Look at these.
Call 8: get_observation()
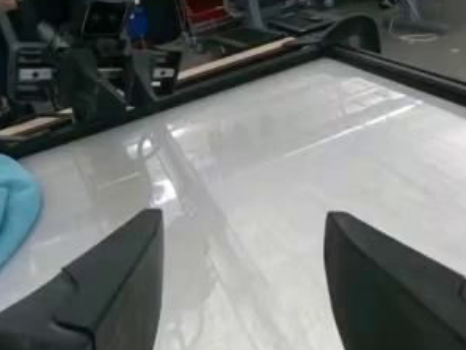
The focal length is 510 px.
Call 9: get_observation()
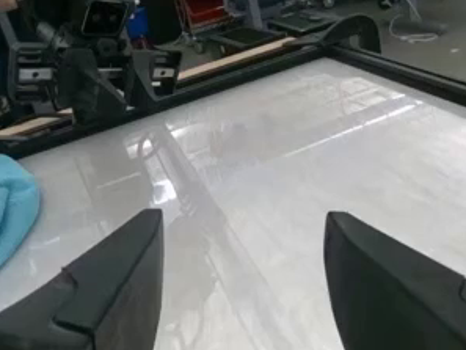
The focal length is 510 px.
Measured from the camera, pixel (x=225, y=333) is 34.0 centimeters away.
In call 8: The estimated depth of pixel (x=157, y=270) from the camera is 9.2 centimeters.
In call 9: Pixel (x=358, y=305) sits 9.0 centimeters from the camera.
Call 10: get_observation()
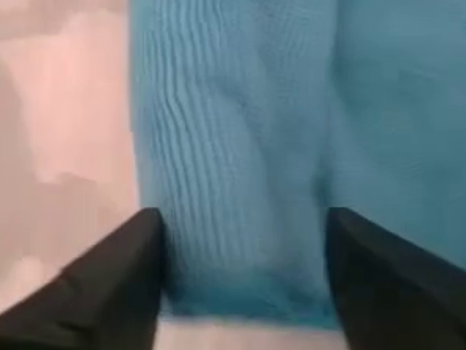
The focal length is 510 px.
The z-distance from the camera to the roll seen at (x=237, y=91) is 11.3 centimeters.
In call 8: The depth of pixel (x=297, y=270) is 37.9 centimeters.
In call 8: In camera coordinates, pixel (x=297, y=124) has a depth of 60.7 centimeters.
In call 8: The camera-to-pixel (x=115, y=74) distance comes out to 53.5 centimeters.
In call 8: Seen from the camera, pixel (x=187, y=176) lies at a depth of 55.1 centimeters.
